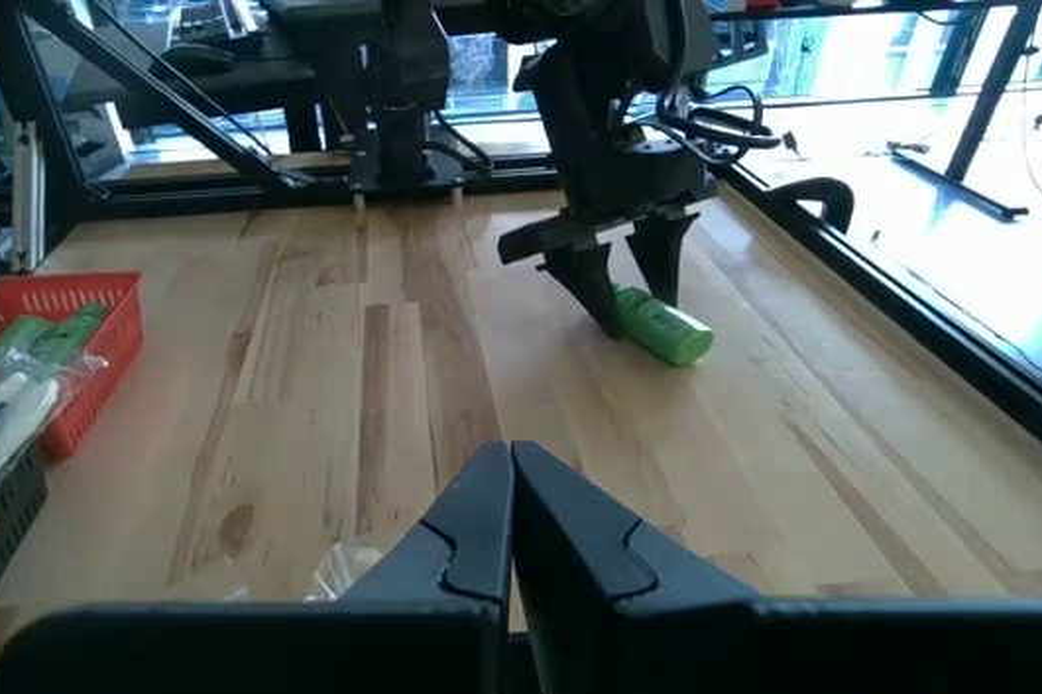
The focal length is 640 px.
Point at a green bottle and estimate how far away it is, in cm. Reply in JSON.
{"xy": [661, 327], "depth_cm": 44.9}
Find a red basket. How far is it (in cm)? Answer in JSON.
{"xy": [44, 295], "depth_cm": 46.8}
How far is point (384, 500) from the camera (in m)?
0.359
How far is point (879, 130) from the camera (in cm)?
343.0
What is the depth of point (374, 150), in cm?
76.2
